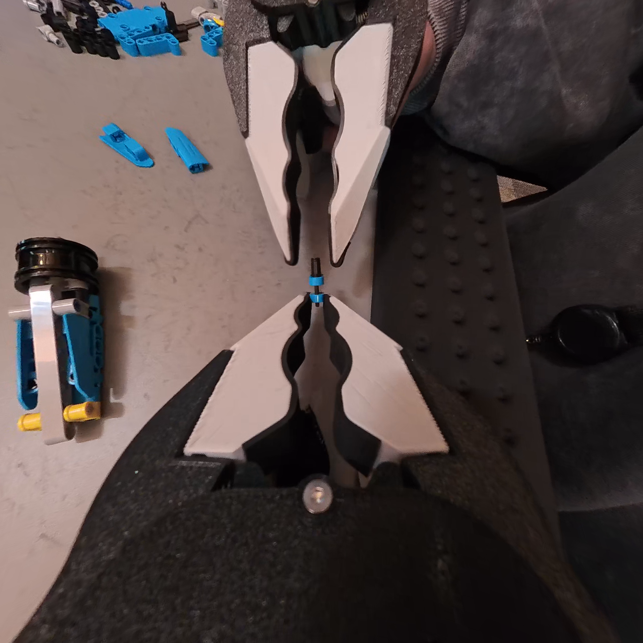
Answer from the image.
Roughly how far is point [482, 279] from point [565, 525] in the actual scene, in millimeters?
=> Roughly 140mm.
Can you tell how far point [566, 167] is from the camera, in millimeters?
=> Maybe 230mm.
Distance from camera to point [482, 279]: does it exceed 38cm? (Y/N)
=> N
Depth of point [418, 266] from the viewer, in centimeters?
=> That's 17.7cm.
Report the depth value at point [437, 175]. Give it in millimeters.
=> Roughly 211mm from the viewpoint.
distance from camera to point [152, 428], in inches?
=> Approximately 2.7in.
